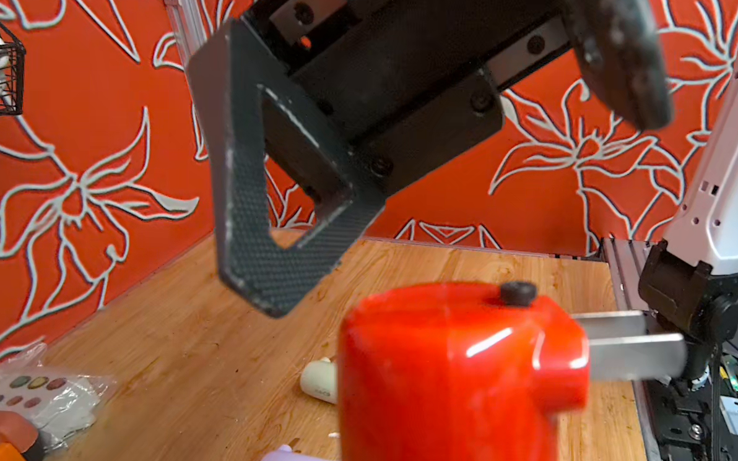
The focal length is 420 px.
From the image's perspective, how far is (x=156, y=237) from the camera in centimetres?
79.5

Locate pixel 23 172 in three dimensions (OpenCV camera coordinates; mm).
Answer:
(-414, -61, 619)

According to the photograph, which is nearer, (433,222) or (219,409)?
(219,409)

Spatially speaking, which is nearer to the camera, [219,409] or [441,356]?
[441,356]

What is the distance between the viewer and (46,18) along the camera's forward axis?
0.640 metres

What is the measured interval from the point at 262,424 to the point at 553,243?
1.853 ft

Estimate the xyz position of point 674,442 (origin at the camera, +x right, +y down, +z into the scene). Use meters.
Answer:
(0.292, 0.190, 0.335)

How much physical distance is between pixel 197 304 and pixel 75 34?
37.1cm

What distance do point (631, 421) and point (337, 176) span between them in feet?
1.333

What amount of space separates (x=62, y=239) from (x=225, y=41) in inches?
25.71

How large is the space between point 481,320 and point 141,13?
849 mm

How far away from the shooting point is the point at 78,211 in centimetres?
68.0

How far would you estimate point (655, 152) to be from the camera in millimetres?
615

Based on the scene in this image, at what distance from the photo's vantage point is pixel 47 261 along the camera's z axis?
0.644 meters

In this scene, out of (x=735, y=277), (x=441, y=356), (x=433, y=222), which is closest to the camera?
(x=441, y=356)

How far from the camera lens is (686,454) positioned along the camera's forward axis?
1.073 feet

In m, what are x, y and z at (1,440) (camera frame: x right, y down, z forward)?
(-0.307, 0.171, 0.414)

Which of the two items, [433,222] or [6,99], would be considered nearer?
[6,99]

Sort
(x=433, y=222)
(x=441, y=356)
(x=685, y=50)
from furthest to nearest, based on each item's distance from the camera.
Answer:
(x=433, y=222) → (x=685, y=50) → (x=441, y=356)

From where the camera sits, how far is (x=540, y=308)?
63 mm

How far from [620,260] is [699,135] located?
220 millimetres

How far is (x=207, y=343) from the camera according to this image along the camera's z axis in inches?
22.45

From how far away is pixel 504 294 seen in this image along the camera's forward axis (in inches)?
2.61
